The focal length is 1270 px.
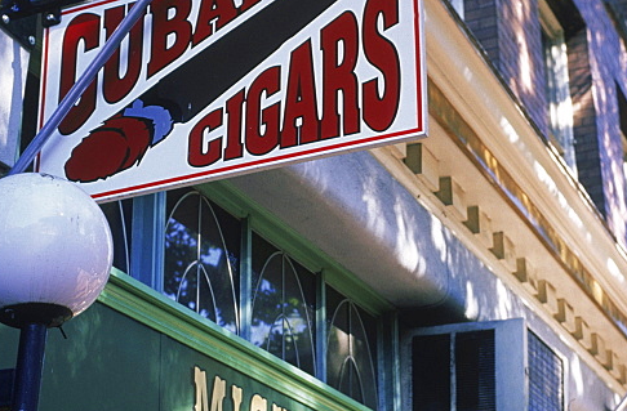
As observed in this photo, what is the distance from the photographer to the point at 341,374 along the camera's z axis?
24.0ft

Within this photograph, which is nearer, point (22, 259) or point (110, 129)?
point (22, 259)

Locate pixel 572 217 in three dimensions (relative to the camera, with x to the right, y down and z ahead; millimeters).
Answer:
(2056, 89, 10010)

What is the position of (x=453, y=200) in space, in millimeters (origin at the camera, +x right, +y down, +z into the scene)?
(904, -34, 8181)

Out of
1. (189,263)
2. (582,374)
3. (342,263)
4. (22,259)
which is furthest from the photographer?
(582,374)

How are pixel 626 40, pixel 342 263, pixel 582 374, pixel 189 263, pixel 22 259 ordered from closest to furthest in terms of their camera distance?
pixel 22 259, pixel 189 263, pixel 342 263, pixel 582 374, pixel 626 40

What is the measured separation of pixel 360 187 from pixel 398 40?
2.83 metres

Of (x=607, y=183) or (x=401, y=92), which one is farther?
(x=607, y=183)

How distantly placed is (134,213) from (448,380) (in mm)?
3024

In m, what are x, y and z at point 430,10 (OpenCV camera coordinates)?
(0.67, -1.11, 7.30)

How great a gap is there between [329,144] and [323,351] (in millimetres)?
3245

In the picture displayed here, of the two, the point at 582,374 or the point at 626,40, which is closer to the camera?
the point at 582,374

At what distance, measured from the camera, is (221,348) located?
18.9 ft

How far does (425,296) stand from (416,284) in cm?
24

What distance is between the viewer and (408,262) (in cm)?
742

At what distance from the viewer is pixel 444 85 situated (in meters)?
7.83

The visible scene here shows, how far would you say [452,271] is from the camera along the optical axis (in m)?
8.07

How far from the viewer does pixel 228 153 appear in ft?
13.1

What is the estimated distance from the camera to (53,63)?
13.8 feet

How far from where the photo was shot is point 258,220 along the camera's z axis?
6586 millimetres

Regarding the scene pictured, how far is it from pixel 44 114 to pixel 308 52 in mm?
871

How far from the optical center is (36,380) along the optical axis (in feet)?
10.0

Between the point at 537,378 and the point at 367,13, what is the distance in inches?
173
